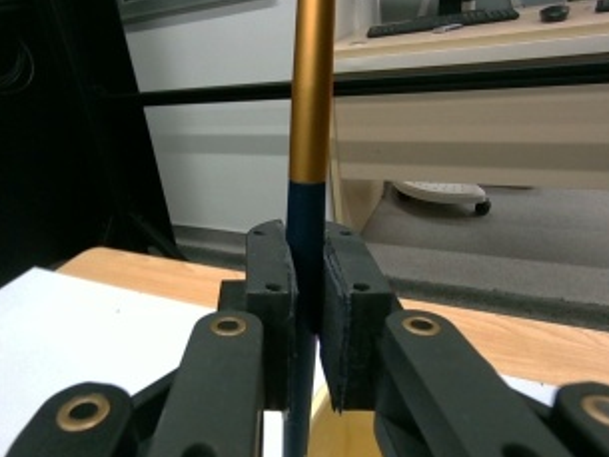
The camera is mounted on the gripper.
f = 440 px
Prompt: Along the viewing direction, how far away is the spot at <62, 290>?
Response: 0.512 meters

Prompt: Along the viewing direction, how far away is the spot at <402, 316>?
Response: 0.075 meters

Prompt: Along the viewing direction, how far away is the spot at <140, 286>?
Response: 0.533 meters

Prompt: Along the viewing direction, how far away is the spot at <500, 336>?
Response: 0.399 meters

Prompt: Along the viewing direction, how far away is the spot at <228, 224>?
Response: 1.723 meters

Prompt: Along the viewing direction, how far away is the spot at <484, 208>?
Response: 1.791 meters

